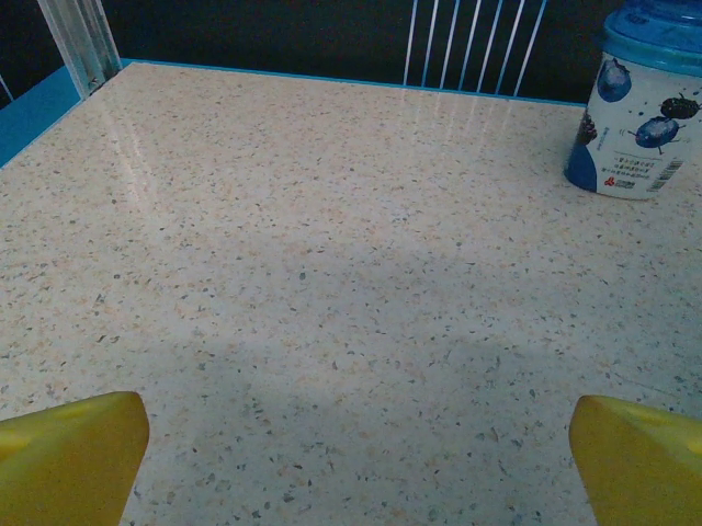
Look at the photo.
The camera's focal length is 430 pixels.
Please tell me the depth of the surface at <280, 38> as seen from the camera. No need to be exact.
Answer: ~16 inches
How far into the scene is the surface at <621, 475>, counting from the camera? No need to be exact.
Answer: ~3 inches
Which is further into the scene, the surface at <414, 20> or the surface at <455, 493>?
Answer: The surface at <414, 20>
Depth of the surface at <116, 163> from the viewer? No need to be exact.
Answer: ~12 inches
The surface at <621, 475> from the surface at <116, 163>, distance? No need to be exact.
Answer: ~13 inches
Guess how far the surface at <221, 64> is from the lens. No need to be exact.
Answer: ~17 inches
So how far away from us is the surface at <374, 240> in this picture? No need to be exact.
Answer: ~10 inches
How far off is the surface at <455, 493> from the surface at <374, 240>? No need to be exact.
Answer: ~5 inches
